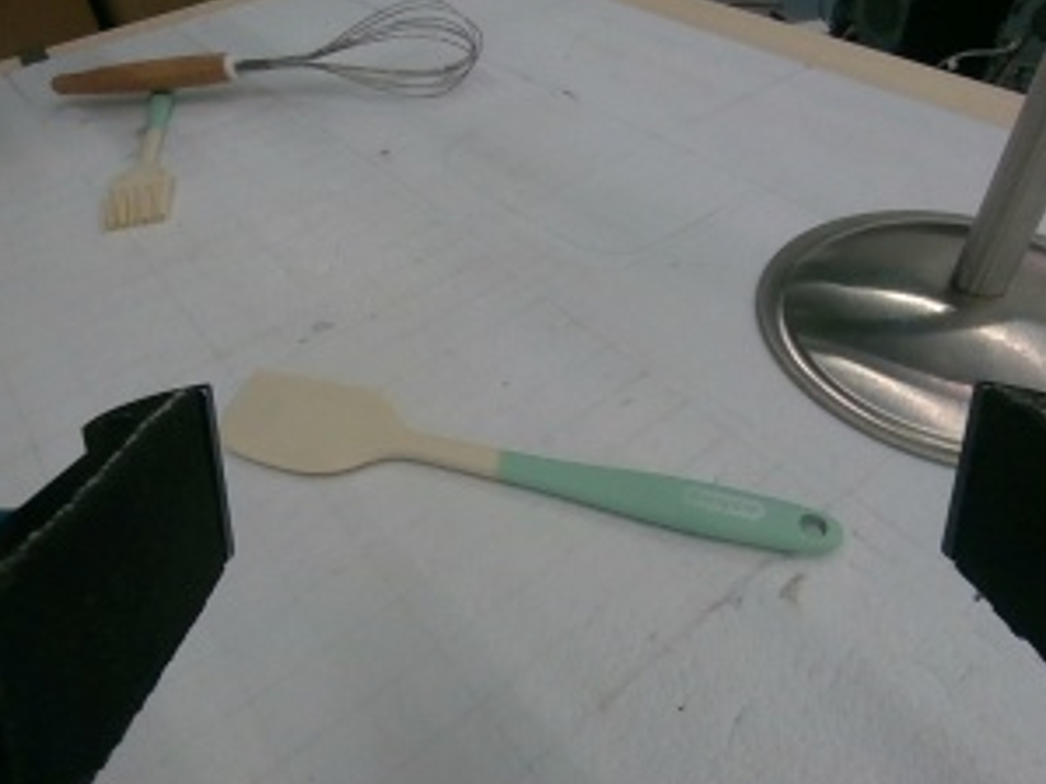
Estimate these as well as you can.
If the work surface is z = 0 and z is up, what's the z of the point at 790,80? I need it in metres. 0.000 m.
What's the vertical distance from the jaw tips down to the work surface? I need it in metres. 0.113 m.
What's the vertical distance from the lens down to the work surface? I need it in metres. 0.197 m.
